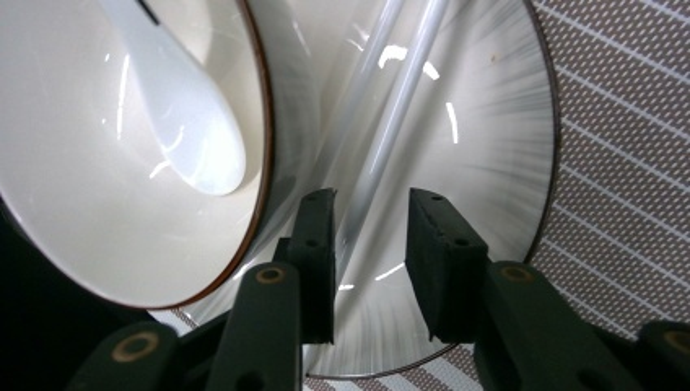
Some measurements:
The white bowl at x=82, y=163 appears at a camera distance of 133 mm.
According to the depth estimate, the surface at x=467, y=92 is 119 mm from the camera.
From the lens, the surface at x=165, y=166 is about 148 mm away.
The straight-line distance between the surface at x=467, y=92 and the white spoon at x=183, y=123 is 103 mm.
